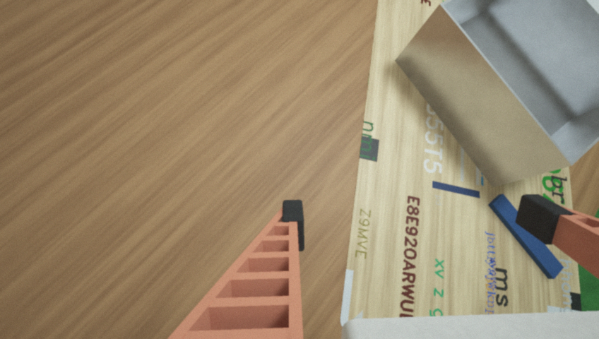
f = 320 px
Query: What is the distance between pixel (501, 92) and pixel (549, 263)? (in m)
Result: 0.176
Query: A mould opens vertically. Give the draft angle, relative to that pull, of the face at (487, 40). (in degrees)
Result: 90
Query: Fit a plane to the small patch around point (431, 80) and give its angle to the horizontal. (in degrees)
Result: 90
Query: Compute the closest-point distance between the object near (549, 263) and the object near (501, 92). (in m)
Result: 0.009
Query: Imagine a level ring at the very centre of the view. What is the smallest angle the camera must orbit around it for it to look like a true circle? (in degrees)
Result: 19
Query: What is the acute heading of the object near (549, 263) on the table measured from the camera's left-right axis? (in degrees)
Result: 53
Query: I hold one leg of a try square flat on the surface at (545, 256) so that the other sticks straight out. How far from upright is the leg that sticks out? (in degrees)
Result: 0
